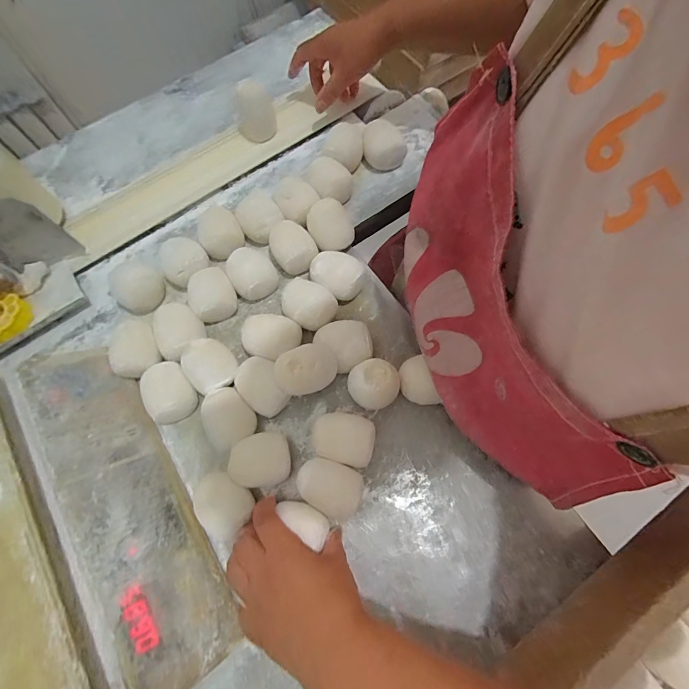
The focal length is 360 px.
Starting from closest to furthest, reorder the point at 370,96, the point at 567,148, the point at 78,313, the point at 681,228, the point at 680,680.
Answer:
1. the point at 681,228
2. the point at 567,148
3. the point at 680,680
4. the point at 78,313
5. the point at 370,96

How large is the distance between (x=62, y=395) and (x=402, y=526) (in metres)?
0.365

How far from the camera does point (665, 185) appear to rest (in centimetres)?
16.1

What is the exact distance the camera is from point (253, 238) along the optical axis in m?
0.456

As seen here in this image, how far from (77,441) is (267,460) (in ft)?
0.588

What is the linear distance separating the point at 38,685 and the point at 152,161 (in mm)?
580

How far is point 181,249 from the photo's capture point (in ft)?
1.414

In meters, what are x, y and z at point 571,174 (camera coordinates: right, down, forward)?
(0.128, -0.096, 0.202)

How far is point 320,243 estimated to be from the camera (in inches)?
17.22

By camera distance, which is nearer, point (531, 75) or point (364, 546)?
point (531, 75)

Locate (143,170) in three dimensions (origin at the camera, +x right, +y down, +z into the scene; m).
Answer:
(-0.291, -0.252, 0.517)

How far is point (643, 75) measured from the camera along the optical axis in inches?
6.60

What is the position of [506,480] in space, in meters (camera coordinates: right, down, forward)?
(0.170, 0.143, 0.376)

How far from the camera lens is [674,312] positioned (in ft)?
0.546

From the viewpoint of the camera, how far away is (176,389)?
0.369 metres

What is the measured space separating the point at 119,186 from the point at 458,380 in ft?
1.736

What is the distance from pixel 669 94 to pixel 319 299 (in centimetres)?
30.7

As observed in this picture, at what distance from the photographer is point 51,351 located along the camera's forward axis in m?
0.437

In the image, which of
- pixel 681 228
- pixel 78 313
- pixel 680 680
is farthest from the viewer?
pixel 78 313

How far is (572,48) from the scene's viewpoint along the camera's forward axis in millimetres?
192

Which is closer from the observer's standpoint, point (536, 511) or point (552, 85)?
point (552, 85)

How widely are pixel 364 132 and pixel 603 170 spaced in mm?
380

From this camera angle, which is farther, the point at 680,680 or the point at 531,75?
the point at 680,680
